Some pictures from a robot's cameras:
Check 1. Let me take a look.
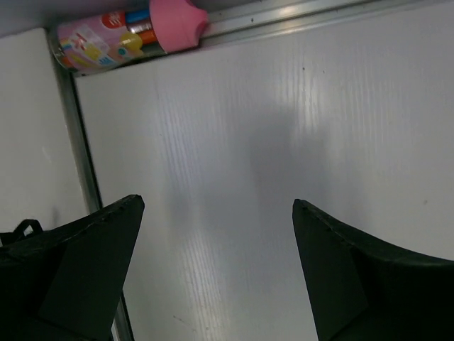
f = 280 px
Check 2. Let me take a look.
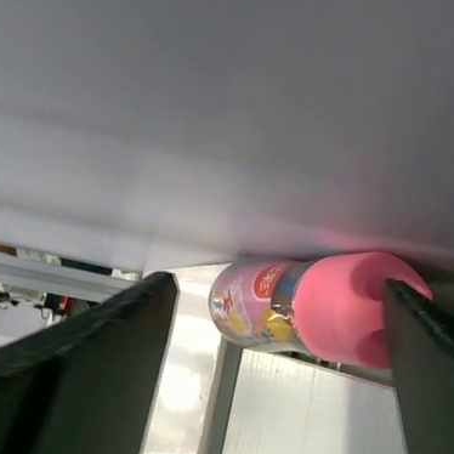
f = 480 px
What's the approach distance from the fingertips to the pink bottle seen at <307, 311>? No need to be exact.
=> 1 centimeter
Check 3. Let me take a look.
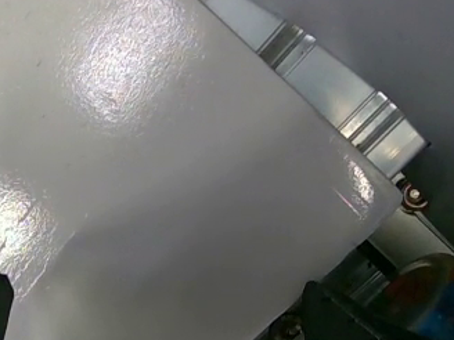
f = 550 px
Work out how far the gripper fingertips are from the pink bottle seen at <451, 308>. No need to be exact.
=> 8 centimeters
